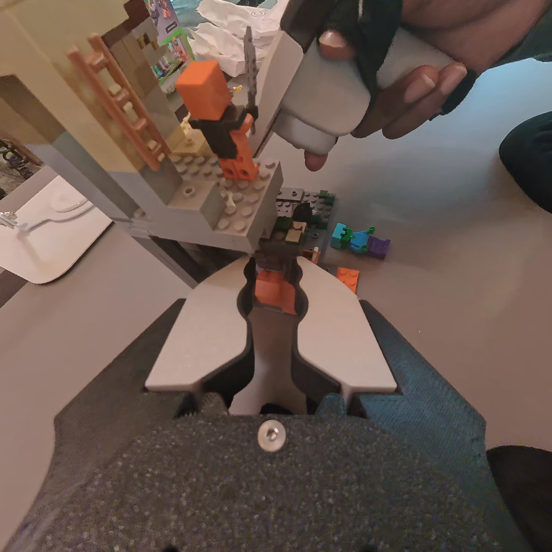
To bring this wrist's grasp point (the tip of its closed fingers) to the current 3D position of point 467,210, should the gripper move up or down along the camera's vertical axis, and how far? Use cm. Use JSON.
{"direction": "up", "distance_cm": 4.5}

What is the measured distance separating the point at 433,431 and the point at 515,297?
16.0cm

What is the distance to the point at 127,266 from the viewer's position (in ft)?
0.761

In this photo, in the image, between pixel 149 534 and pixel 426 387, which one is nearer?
pixel 149 534

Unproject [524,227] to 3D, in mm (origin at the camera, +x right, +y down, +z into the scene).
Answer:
(190, -37, 177)

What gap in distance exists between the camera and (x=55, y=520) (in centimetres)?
4.0

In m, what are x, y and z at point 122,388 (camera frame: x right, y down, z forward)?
(-0.041, 0.030, 0.061)

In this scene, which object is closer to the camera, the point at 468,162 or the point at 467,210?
the point at 467,210

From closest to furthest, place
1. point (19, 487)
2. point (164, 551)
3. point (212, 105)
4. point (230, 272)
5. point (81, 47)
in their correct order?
point (164, 551) → point (81, 47) → point (212, 105) → point (230, 272) → point (19, 487)

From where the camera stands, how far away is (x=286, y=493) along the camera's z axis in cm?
4.1

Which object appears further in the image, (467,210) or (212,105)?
(467,210)

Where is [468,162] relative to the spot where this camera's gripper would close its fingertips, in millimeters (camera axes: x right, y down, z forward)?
(183, -98, 75)

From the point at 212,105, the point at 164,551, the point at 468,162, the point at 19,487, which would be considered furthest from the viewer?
the point at 468,162

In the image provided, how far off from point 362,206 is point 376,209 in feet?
0.042

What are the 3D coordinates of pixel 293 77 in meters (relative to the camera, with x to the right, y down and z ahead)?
(0.008, -0.093, 0.109)

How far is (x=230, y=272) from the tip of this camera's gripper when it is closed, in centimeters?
4.0

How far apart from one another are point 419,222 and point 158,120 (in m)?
0.201

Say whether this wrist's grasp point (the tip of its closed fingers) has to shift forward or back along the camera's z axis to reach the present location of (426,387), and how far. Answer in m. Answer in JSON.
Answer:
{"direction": "back", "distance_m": 0.080}

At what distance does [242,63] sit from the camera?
0.368 meters

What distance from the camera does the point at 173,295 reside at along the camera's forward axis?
20.5 centimetres

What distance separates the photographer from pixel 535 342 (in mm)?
140

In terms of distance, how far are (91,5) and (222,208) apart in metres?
0.063

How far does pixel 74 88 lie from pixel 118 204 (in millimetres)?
54

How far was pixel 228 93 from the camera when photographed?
0.086m

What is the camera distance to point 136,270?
0.745 feet

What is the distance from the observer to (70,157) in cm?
8.6

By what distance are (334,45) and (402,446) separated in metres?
0.149
